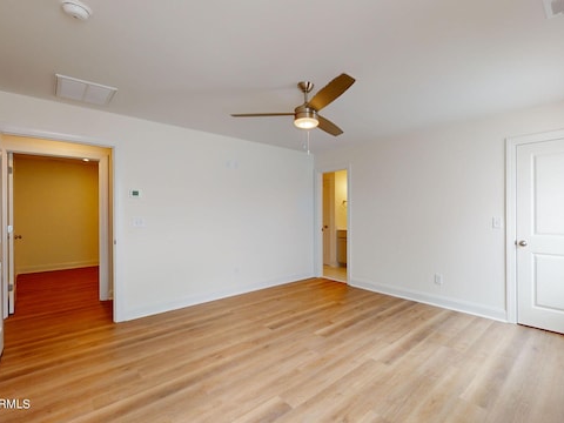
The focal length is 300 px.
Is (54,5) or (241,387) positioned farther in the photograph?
(241,387)

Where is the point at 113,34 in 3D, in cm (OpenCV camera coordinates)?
(-104, -112, 203)

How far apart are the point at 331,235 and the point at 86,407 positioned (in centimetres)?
539

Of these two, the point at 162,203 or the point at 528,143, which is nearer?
the point at 528,143

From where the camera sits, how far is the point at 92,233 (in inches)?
298

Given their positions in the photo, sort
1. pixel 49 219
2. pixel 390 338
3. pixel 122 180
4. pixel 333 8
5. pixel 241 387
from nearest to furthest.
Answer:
1. pixel 333 8
2. pixel 241 387
3. pixel 390 338
4. pixel 122 180
5. pixel 49 219

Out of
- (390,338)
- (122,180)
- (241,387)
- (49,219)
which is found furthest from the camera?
(49,219)

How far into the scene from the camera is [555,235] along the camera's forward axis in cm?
277

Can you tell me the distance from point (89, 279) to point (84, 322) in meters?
2.85

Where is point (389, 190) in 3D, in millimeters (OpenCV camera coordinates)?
(1640, -309, 4346)

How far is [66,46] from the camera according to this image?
2.21m

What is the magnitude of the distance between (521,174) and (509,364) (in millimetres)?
1977

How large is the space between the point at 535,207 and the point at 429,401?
94.5 inches

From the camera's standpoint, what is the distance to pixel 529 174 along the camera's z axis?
2.94 m

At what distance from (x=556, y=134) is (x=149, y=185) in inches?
181

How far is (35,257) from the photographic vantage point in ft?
23.1

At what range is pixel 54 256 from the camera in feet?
23.6

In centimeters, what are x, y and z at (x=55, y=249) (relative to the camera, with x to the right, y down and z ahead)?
(-488, 84, 721)

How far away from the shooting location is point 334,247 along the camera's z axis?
6817 mm

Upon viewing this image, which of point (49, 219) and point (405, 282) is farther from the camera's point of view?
point (49, 219)

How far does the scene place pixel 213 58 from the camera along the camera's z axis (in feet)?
7.37

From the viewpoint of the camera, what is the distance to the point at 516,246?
3.05 m

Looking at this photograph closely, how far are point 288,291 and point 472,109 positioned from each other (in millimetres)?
3476
